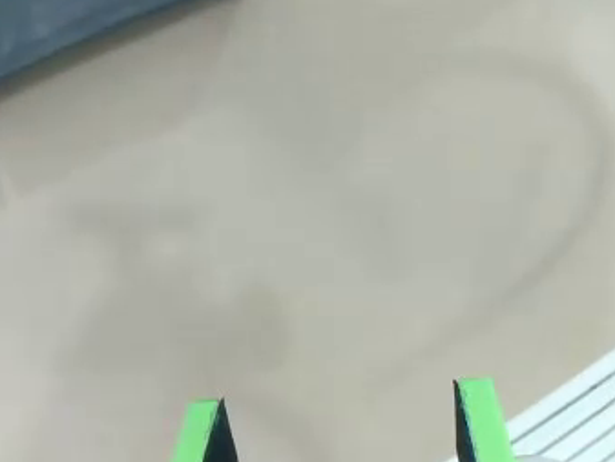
- point (278, 399) depth from viewpoint: 471 mm.
- depth of point (300, 141): 480 mm.
- point (433, 66) observed depth: 504 mm.
- spatial distance point (278, 399) to point (433, 66): 281 mm.
- sensor-to-point (141, 437) distance: 449 mm.
- sensor-to-point (568, 289) distance: 525 mm.
- estimated depth of point (449, 130): 505 mm.
